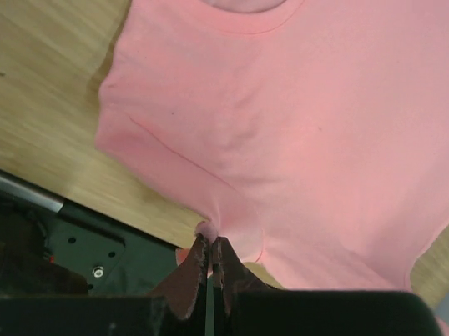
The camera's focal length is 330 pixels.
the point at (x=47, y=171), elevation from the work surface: 0.0cm
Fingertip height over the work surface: 16.9cm
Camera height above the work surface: 28.2cm
